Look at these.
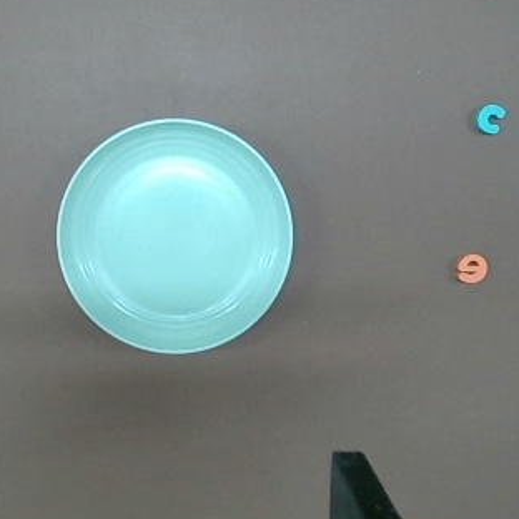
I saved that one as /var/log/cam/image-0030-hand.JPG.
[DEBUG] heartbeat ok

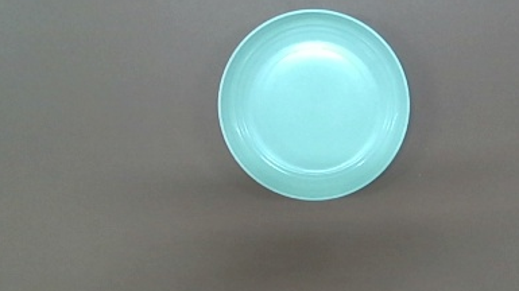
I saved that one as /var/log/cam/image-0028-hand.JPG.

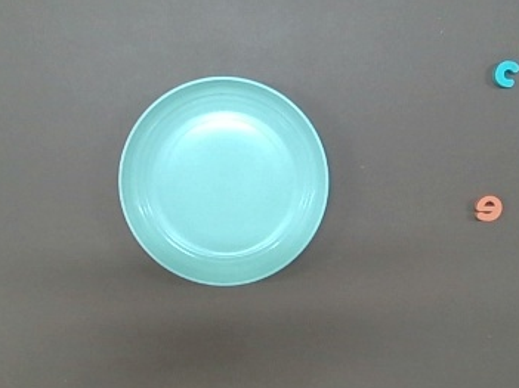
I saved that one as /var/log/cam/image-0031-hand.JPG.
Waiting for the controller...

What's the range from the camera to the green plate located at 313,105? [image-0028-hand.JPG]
About 55.7 centimetres.
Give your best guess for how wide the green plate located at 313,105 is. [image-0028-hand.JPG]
About 19.7 centimetres.
